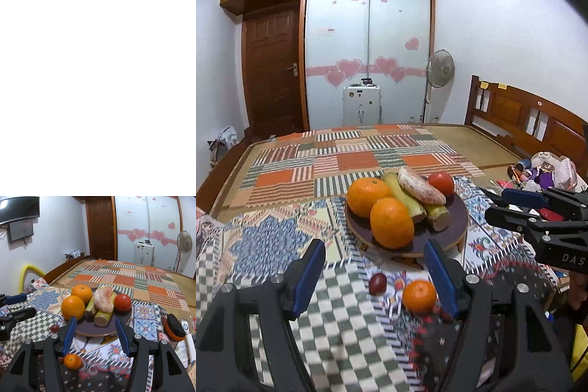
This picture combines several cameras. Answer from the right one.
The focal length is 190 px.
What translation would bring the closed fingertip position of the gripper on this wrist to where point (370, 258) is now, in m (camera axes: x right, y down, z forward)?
(-0.016, 0.050, 0.105)

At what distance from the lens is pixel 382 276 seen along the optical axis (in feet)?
0.656

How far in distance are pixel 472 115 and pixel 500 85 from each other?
0.458m

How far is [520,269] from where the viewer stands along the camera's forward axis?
0.723ft

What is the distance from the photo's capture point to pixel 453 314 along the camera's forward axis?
6.0cm

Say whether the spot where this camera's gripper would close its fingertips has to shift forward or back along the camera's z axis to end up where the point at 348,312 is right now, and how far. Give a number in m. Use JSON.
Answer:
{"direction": "forward", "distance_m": 0.040}

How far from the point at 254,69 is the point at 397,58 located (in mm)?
1928

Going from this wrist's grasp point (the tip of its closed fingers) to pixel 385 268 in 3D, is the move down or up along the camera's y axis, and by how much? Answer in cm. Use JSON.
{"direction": "down", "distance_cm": 5.9}

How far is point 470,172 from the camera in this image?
2.784 feet

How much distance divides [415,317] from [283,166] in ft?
2.808

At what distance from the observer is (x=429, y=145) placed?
1.072 meters

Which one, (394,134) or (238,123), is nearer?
(394,134)

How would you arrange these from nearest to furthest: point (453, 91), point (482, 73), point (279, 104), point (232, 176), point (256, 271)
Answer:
point (256, 271) → point (232, 176) → point (482, 73) → point (453, 91) → point (279, 104)

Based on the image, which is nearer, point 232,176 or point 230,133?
point 232,176

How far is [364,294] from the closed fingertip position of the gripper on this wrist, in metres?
0.104

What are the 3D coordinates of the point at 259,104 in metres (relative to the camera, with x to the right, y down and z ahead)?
(-1.823, -1.286, 1.865)

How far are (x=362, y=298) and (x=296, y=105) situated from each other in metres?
2.677

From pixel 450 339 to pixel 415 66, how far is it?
2.408 metres

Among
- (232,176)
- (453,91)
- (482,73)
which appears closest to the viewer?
(232,176)

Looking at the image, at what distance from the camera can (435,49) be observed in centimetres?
169.9

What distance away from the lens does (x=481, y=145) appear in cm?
122.6

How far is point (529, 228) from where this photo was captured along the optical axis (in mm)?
115

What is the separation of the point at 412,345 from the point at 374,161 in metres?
0.776

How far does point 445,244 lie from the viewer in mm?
234

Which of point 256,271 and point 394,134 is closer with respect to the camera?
point 256,271

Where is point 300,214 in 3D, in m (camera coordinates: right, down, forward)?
(-0.157, 0.034, 0.292)

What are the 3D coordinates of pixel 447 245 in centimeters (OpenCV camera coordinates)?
(7.3, 6.5, 23.0)
